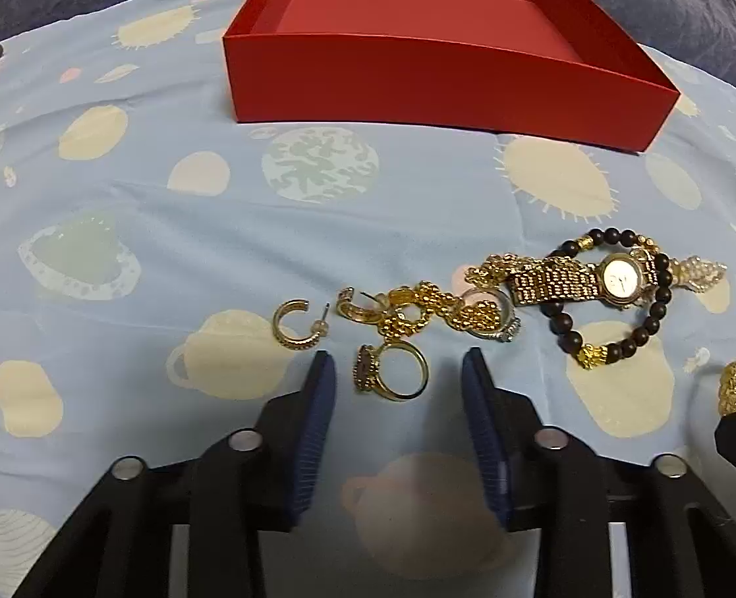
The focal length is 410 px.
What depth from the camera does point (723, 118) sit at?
256 millimetres

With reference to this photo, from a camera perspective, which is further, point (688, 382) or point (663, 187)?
point (663, 187)

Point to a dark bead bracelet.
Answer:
(611, 340)

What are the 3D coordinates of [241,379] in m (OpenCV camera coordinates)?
(-0.040, 0.026, 0.124)

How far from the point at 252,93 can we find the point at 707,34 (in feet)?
3.569

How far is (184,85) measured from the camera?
19.6cm

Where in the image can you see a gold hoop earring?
[294, 324]

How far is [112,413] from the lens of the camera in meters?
0.113

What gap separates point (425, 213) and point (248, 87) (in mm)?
100

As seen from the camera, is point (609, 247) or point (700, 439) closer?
point (700, 439)

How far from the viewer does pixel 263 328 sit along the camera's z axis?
13.3 centimetres

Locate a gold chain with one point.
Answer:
[439,311]

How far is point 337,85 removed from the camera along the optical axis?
16.7 centimetres

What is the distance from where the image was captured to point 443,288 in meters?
0.146

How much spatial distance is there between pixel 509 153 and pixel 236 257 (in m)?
0.138

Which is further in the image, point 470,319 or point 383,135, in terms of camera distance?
point 383,135

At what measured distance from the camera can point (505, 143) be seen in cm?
18.9

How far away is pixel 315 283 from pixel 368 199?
0.146 feet

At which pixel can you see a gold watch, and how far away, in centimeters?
(591, 278), 15.0 centimeters

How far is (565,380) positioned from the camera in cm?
13.2

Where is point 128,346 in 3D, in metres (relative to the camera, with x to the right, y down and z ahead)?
(-0.084, 0.018, 0.125)

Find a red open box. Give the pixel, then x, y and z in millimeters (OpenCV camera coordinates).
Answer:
[439,44], at (29, -108, 148)

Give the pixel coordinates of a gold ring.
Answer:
(390,373)
